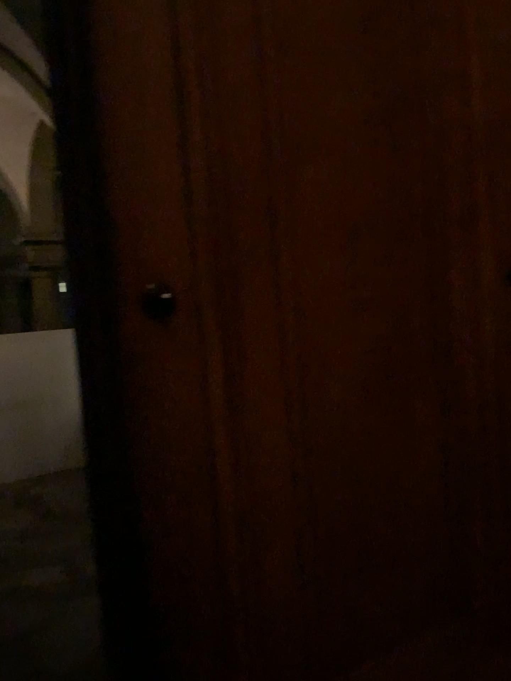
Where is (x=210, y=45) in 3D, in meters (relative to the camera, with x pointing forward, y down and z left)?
(0.99, -0.51, 0.08)

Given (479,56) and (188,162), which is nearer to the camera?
(188,162)

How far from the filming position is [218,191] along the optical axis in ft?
3.38

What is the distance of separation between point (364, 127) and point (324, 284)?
0.38m

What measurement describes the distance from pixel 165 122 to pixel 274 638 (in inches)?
39.6

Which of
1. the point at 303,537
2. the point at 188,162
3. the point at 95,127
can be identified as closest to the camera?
the point at 95,127

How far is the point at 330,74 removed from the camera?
1198 millimetres

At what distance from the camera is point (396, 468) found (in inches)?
51.7

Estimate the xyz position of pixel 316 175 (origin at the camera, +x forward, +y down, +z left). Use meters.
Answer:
(1.18, -0.33, -0.13)

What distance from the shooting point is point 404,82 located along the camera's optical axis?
1.34 m

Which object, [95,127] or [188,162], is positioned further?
[188,162]

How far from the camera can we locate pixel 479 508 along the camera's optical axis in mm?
1449

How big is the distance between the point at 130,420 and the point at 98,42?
62 centimetres

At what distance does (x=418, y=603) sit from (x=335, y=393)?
23.0 inches

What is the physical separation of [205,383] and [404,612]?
80 centimetres

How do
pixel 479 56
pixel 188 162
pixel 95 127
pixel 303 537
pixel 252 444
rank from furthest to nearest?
pixel 479 56 > pixel 303 537 > pixel 252 444 > pixel 188 162 > pixel 95 127

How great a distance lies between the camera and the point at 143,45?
0.93 m

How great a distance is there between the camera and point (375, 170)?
127cm

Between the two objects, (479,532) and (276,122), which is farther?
(479,532)

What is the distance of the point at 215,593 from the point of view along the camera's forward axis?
1.02 metres

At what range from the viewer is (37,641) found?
152 inches

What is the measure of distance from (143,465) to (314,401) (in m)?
0.40

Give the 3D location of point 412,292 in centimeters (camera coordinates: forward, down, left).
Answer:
(135, -10, -38)
